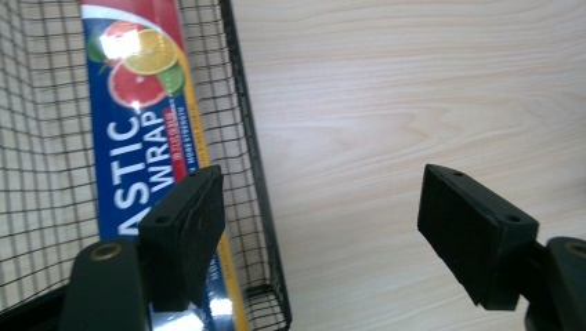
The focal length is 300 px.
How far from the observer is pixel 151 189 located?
5.86 inches

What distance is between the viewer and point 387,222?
0.27 metres

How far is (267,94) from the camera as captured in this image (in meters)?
0.26

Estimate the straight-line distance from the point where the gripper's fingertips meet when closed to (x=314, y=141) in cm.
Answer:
15.2

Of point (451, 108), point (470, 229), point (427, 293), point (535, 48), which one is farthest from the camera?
point (535, 48)

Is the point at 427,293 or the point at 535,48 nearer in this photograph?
the point at 427,293

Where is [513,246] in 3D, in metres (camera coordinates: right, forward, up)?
(0.049, 0.067, -0.018)

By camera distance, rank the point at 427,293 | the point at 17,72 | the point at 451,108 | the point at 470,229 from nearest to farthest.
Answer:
the point at 470,229 < the point at 17,72 < the point at 427,293 < the point at 451,108

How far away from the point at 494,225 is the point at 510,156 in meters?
0.29

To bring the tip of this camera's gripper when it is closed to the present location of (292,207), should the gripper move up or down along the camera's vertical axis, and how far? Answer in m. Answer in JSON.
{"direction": "down", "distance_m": 0.028}

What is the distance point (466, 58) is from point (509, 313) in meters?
0.25

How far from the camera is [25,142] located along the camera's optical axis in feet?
0.69

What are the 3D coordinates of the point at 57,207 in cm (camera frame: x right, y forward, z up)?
(-16.9, 21.3, -3.0)

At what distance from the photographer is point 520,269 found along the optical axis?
0.223ft

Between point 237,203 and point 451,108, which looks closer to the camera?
point 237,203

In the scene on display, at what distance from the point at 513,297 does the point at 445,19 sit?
0.31m

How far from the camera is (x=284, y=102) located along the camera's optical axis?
260mm

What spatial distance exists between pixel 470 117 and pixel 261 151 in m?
0.21

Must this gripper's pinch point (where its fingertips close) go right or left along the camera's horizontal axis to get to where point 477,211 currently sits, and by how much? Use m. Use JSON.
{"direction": "right", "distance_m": 0.036}

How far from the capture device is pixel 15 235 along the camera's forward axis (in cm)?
20.5

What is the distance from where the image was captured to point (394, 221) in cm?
27.1

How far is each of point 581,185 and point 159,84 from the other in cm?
41.5

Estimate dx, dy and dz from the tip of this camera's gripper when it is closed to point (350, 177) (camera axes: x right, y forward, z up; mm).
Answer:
(41, 153, -3)

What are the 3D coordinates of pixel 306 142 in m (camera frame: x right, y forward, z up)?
(0.011, 0.261, 0.020)

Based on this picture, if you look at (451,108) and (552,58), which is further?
(552,58)

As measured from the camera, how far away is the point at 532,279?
65mm

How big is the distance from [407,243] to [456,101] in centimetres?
14.9
